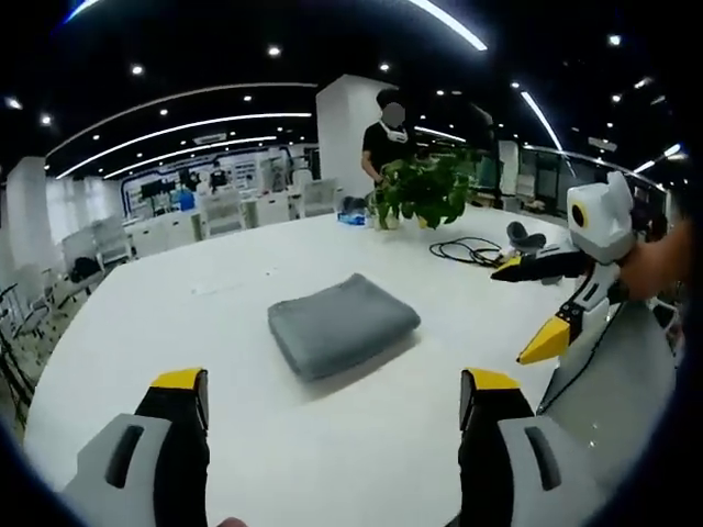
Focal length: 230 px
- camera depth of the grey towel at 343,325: 0.317m
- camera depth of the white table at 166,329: 0.351m
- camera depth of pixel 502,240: 0.765m
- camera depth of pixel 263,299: 0.466m
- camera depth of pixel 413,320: 0.329m
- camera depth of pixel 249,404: 0.230m
